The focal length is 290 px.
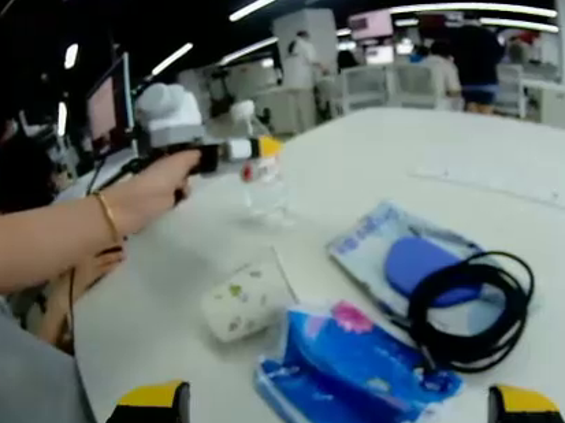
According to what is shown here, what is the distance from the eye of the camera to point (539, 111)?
73.15 inches

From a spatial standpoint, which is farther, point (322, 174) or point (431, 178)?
point (322, 174)

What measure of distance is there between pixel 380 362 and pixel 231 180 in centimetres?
57.0

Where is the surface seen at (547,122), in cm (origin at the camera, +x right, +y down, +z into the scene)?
(240.4, -101.0, 181.4)

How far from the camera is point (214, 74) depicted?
4881mm

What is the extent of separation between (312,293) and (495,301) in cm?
17.8

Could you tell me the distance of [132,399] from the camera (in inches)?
3.19

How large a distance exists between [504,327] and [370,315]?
4.67 inches

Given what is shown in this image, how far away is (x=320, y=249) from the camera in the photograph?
34.4 centimetres

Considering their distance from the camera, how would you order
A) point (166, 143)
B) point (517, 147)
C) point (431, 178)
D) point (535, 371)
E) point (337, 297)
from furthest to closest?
point (517, 147)
point (431, 178)
point (166, 143)
point (337, 297)
point (535, 371)

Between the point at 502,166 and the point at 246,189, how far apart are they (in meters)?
0.453

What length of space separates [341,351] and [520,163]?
20.15 inches

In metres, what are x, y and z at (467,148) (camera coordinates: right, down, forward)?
(0.384, -0.152, 0.526)

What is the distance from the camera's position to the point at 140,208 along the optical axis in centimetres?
26.8

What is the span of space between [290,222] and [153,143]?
8.86 inches

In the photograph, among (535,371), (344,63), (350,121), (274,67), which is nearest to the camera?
(535,371)

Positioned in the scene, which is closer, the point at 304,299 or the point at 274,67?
the point at 304,299

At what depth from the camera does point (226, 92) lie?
4955 millimetres

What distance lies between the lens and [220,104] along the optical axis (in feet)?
16.533

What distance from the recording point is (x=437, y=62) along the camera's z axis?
6.667 feet

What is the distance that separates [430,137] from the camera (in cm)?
62.9

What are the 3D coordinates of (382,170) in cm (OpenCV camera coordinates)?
(17.9, -7.9, 50.8)

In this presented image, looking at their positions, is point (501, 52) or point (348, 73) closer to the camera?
point (501, 52)
